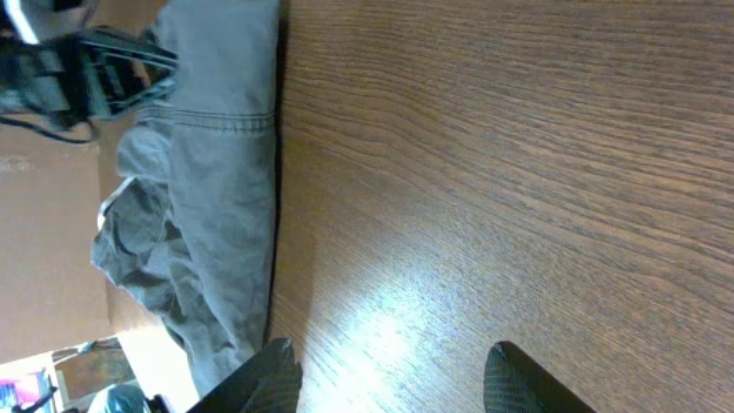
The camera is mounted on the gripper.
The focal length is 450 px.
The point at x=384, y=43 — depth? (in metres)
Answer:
Approximately 0.241m.
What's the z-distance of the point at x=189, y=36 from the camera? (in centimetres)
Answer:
Approximately 31.0cm.
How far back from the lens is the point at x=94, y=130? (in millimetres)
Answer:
Approximately 860mm.
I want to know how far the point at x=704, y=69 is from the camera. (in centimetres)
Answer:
Approximately 13.3cm.
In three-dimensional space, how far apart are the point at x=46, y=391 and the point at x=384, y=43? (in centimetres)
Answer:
Approximately 235.6cm.
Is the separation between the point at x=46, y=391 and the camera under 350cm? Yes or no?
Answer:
Yes.
